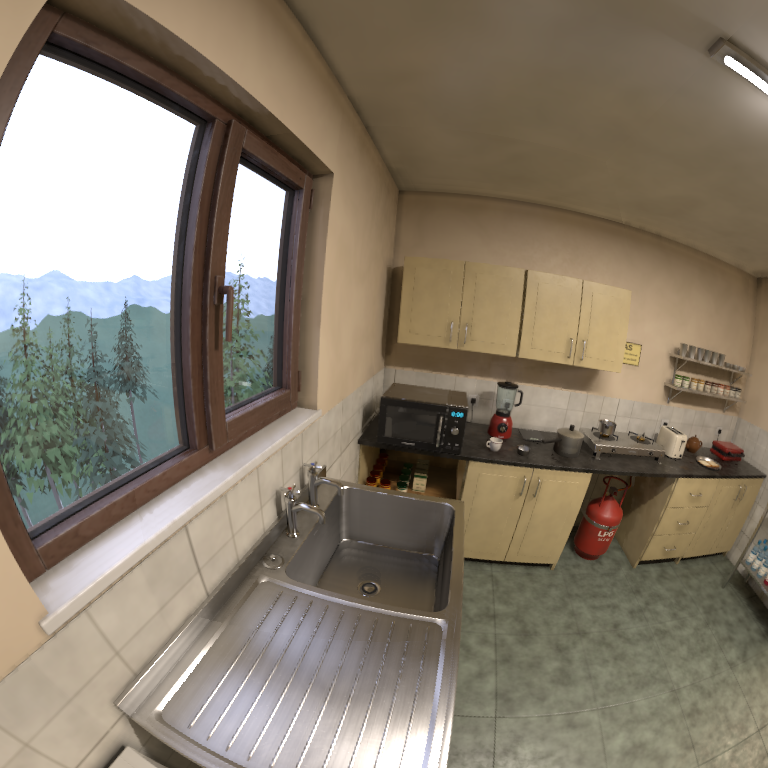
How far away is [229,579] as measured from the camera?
2.254ft

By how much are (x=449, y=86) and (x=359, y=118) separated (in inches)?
18.70

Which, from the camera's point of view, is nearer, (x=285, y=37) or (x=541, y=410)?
(x=285, y=37)

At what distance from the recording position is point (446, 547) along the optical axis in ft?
3.837

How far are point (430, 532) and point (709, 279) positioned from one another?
2.987 m

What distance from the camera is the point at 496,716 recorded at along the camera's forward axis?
0.882 meters

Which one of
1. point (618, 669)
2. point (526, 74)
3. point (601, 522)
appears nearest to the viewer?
point (526, 74)

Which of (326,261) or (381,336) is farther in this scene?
(381,336)

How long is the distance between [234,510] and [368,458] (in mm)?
1503

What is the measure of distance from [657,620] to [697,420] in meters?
1.734

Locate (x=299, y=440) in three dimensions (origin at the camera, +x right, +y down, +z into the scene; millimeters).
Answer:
(-297, 199, 1116)

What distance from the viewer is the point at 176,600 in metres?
0.502

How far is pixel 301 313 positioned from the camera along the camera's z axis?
1.187 metres

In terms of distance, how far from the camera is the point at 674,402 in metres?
1.984

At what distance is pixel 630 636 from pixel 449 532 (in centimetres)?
156.3

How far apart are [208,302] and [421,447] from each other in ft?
4.681

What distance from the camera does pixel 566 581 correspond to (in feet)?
5.755

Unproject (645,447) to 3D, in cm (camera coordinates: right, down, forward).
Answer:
(181.8, 44.1, 174.5)

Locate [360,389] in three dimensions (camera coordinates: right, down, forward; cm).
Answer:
(-13.3, 3.1, 185.5)

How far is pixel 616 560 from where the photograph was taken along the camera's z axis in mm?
1873

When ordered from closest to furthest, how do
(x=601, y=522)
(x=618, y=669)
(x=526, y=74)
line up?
(x=526, y=74)
(x=618, y=669)
(x=601, y=522)

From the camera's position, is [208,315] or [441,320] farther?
[441,320]

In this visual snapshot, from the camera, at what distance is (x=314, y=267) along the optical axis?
1.139 m
